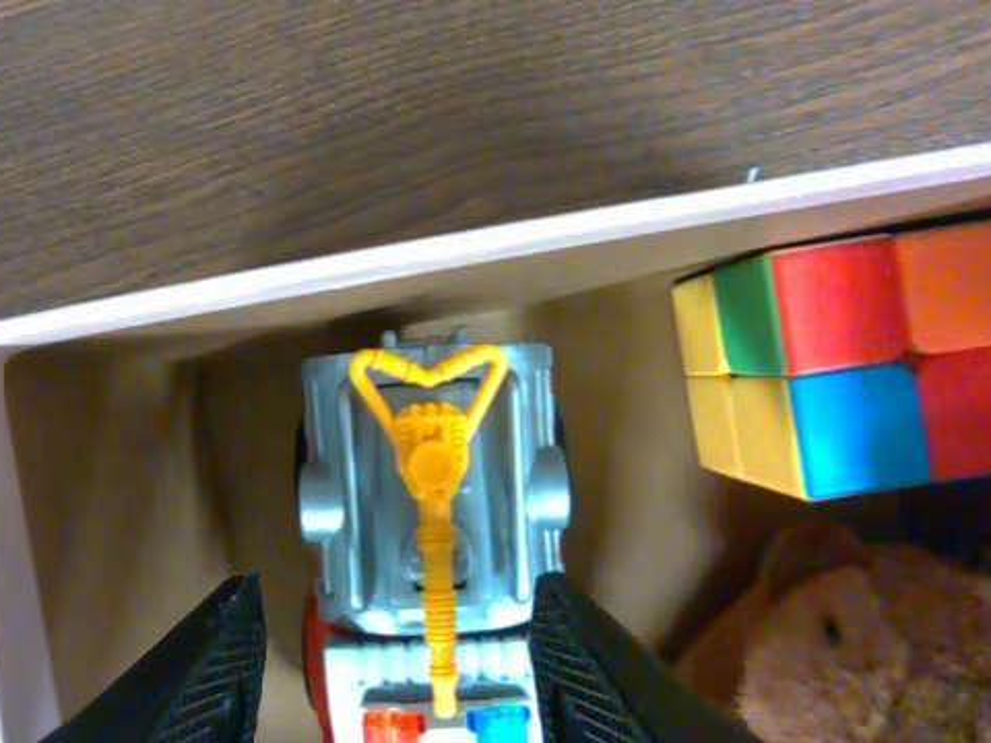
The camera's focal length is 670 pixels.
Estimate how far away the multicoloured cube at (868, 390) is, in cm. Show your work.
Actual size ≈ 4.8 cm
Edges: (845, 241), (883, 488)
Size in pixels = √((883 - 845)² + (488 - 241)²) = 250 px
Depth = focal length × actual size / size in pixels = 670 × 4.8 / 250 = 12.9 cm
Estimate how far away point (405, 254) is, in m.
0.088
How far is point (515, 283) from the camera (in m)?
0.126
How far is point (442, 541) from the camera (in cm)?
10.4
